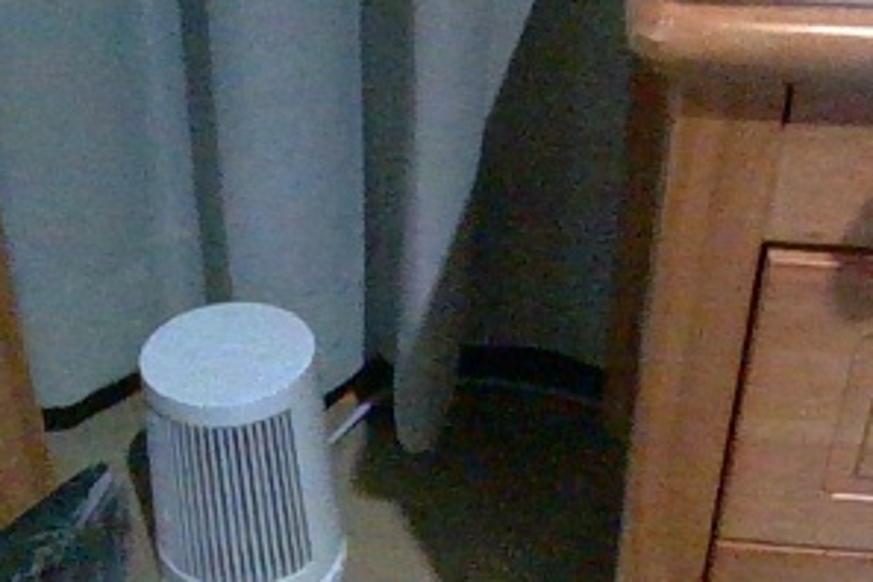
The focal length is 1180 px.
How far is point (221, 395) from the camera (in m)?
0.727
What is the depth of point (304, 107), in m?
0.780
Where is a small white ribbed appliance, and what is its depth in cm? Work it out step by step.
Position in the image: (248, 533)
Opposite edges: (154, 481), (328, 452)
Size in pixels = sqrt((328 - 154)**2 + (481 - 452)**2) = 176 px
Real size ~ 11.5 cm
Depth = focal length * real size / size in pixels = 1180 * 11.5 / 176 = 77.1 cm
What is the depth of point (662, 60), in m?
0.370
